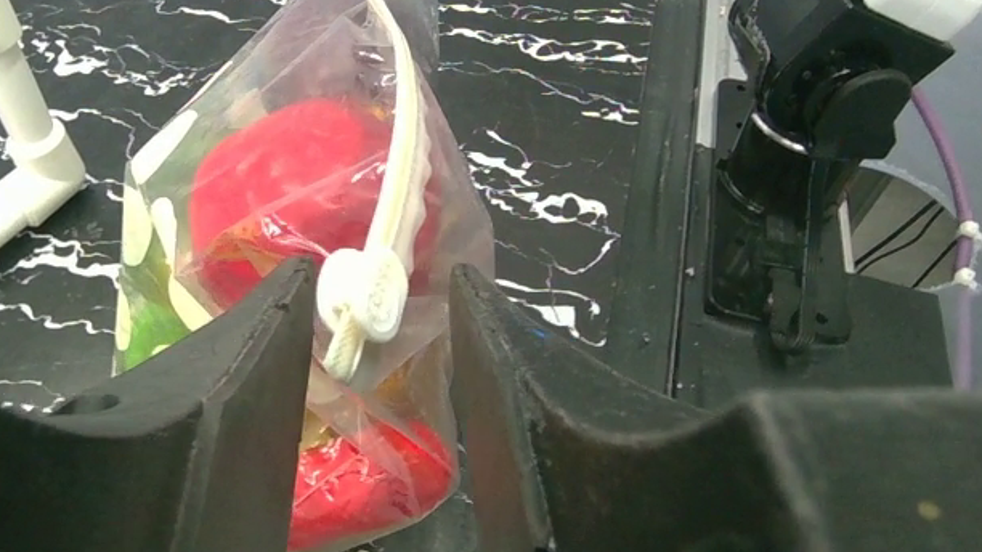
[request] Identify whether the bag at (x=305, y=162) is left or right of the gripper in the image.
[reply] Left.
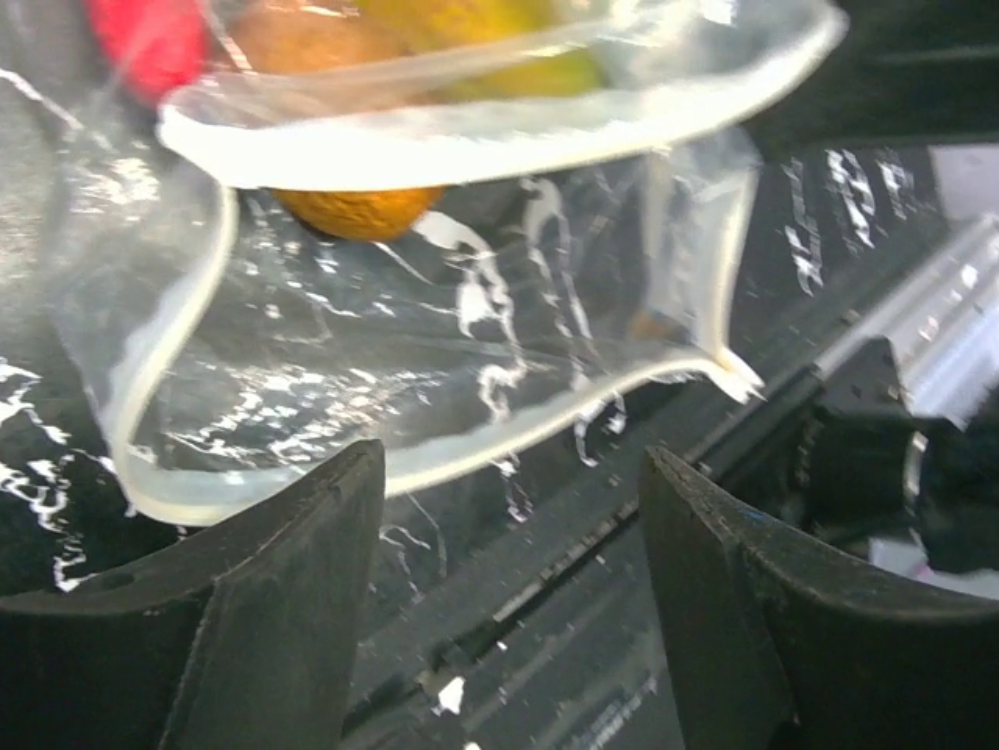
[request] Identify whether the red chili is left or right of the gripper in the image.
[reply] Left.
